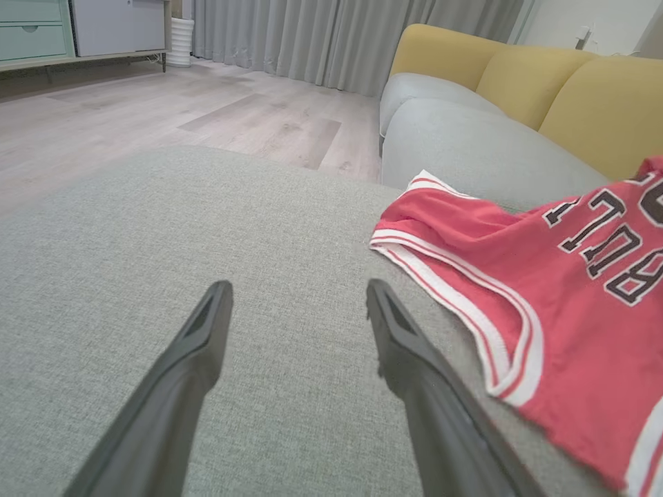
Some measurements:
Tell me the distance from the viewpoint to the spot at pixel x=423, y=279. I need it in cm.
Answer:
~28.3 cm
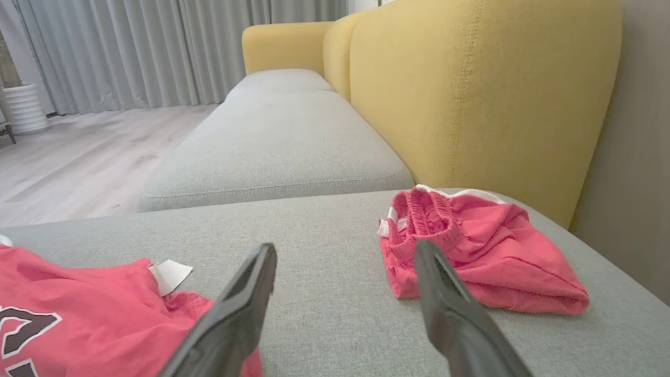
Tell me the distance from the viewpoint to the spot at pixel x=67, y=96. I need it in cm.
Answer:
~351.2 cm
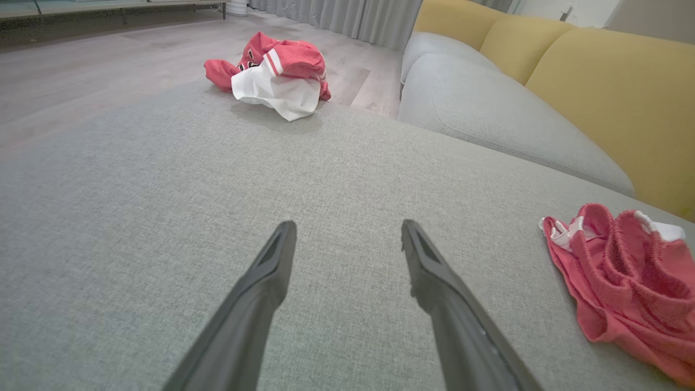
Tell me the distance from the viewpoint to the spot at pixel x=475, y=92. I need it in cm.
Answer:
~78.2 cm
